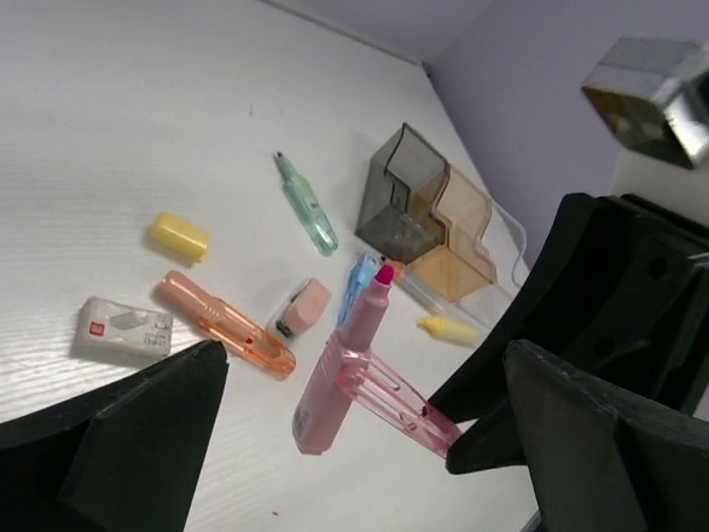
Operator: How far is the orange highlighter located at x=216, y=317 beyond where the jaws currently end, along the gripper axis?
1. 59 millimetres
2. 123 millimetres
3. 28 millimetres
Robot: 2.
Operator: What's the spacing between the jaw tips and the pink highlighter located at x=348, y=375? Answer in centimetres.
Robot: 1.5 centimetres.
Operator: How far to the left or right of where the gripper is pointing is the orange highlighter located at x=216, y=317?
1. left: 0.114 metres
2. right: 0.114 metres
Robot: 1.
